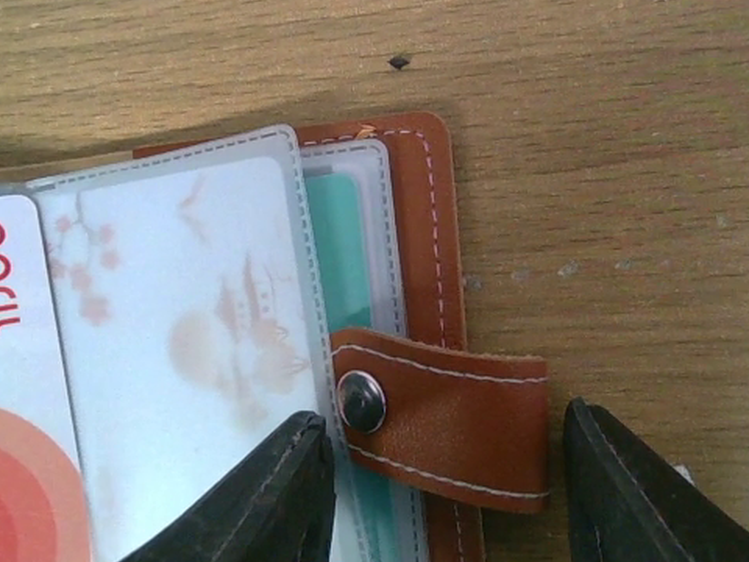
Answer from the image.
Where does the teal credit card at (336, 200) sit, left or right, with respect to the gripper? left
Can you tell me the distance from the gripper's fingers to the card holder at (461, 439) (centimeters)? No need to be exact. 1 centimeter
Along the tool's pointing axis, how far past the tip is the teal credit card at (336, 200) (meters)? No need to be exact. 0.02 meters
